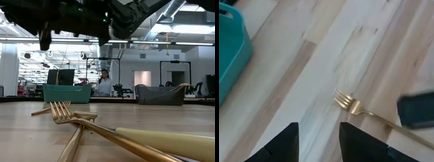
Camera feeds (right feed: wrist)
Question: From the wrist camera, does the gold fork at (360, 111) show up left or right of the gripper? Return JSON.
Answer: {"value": "right"}

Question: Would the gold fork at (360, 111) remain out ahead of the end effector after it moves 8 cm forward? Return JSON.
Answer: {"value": true}

